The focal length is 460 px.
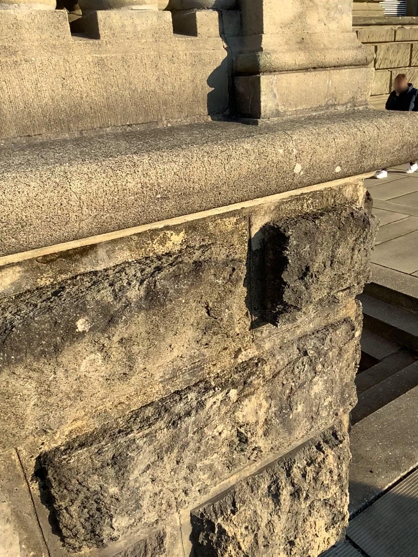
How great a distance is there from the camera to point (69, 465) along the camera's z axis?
1117 millimetres

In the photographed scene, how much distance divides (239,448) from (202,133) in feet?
3.01

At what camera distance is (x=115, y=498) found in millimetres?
1185

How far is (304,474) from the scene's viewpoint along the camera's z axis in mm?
1650

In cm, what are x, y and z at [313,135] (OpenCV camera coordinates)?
(25, -33, 112)

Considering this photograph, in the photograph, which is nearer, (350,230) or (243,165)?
(243,165)

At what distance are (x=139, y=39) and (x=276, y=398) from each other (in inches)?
42.2

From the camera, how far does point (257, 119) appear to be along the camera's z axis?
1.20 meters

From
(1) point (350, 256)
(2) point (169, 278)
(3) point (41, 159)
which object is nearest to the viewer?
(3) point (41, 159)

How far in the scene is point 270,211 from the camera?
4.21 ft

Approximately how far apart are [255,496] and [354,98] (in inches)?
50.5

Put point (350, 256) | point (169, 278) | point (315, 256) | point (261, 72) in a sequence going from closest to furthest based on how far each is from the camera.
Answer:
point (169, 278), point (261, 72), point (315, 256), point (350, 256)

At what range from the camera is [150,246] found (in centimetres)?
111

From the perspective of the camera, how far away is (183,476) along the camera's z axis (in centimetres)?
127

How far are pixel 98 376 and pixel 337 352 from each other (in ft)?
2.99

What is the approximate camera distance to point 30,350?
34.2 inches

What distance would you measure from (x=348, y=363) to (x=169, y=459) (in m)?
0.76

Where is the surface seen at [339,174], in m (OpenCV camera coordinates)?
(0.35, -0.26, 1.23)

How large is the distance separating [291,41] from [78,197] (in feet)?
2.40

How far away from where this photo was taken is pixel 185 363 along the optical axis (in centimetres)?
127

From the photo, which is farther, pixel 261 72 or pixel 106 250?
pixel 261 72

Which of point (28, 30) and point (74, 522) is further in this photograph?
point (74, 522)

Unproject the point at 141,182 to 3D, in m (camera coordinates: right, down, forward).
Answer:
(-0.13, -0.18, 0.91)
